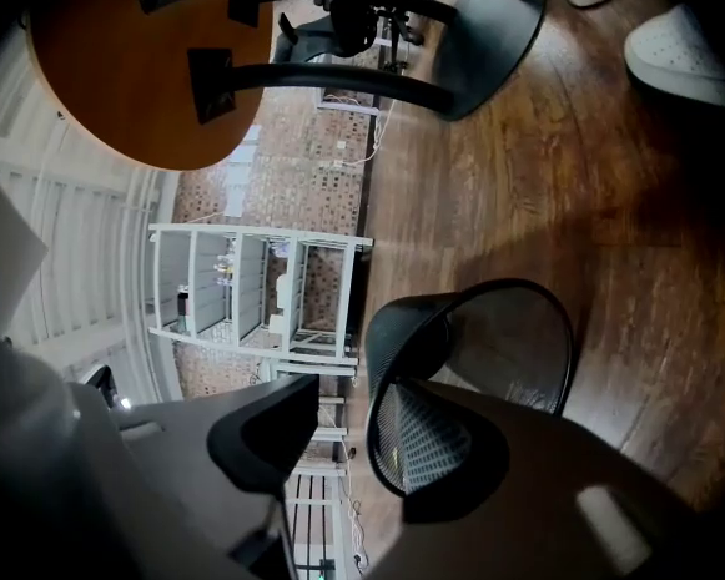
1. Range to the surface at (443,246) (centimetres)?
43
2. what is distance of the surface at (335,161) to the camera
Answer in centimetres.
170
3. Find the distance between the surface at (426,124) and the camera. Answer in centimetres.
53
4. Work out how far the surface at (426,124) is from the surface at (335,161). Answer in centimetres.
146
5. How far is the surface at (467,222) from me, looking through this camera (centimetres)?
35
6. What is the distance between the camera and the surface at (218,343) (centimetres)?
125
7. What's the 3D distance the surface at (467,222) to the surface at (345,192) (centimetres)?
169
